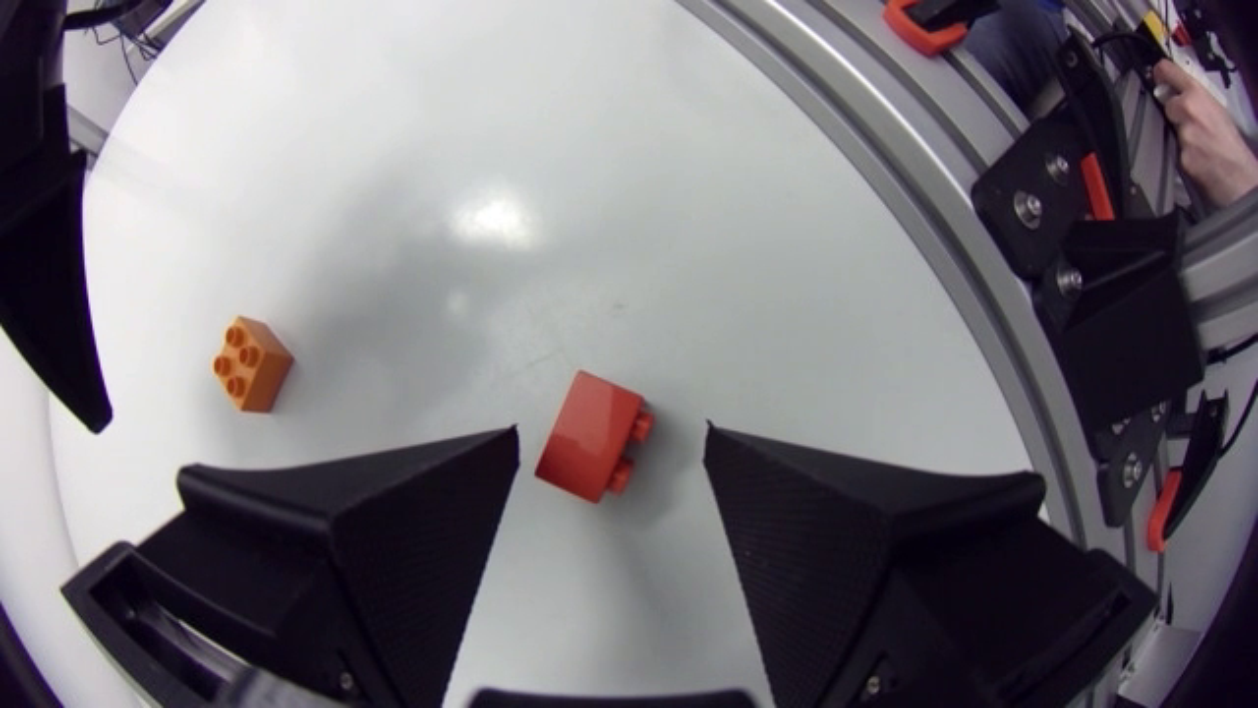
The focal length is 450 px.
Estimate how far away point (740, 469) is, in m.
0.10
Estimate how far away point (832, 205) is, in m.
0.15
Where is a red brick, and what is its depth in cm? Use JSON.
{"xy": [588, 427], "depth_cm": 11.5}
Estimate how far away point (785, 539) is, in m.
0.08
